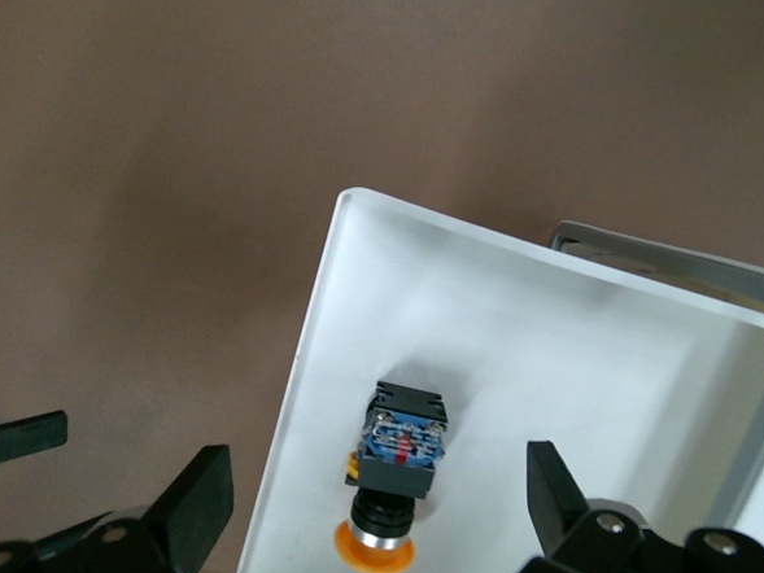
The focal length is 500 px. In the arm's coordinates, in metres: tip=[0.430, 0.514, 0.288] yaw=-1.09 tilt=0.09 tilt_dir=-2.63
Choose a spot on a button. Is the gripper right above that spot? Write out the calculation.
Button: at (400, 455)
Where the gripper would land: (388, 357)
Gap right in the image ~ 0.006 m
Gap up in the image ~ -0.034 m
Image right, in the arm's axes = (cos(yaw), sin(yaw)) = (cos(-1.09), sin(-1.09)) = (0.462, -0.887)
Image up, in the arm's axes = (-sin(yaw), cos(yaw)) = (0.887, 0.462)
Move = gap right * image right + gap up * image up = 0.006 * (0.462, -0.887) + (-0.034) * (0.887, 0.462) = (-0.027, -0.021) m
New position = tip + move = (0.430, 0.514) + (-0.027, -0.021) = (0.403, 0.493) m
Distance to move = sqrt((-0.027)**2 + (-0.021)**2) = 0.034 m
Lined up (within 0.02 m)? 0.034 >= 0.02, so no
